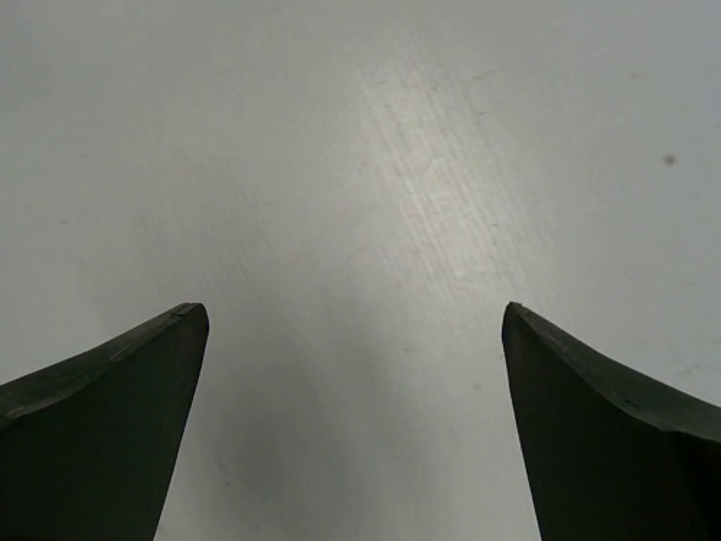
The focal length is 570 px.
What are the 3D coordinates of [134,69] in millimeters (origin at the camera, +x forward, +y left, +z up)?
(339, 136, 121)

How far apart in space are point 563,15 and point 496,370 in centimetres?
21.7

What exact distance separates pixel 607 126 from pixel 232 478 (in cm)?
30.7

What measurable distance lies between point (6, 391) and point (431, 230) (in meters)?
0.268

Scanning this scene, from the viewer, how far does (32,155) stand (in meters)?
0.341

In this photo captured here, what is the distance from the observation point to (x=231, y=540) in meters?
0.339

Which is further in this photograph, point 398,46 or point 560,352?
point 398,46

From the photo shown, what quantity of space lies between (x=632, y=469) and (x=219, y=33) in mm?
335

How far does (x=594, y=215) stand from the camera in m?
0.332

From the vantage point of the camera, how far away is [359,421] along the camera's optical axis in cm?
33.7

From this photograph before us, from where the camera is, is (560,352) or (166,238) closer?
(560,352)

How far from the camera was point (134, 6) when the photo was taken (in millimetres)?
339

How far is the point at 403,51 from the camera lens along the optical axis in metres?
0.335

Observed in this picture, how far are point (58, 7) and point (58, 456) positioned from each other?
34.6cm

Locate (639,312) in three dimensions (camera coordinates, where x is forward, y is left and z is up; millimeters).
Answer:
(332, -167, -25)

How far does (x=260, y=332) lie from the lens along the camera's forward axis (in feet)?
1.109

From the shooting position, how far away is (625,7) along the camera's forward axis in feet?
1.085

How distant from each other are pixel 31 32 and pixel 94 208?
11.4cm

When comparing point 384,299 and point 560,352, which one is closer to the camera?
point 560,352

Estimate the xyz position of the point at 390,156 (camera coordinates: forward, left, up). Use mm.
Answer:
(336, -18, 68)

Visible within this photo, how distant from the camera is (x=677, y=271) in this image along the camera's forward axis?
331 millimetres
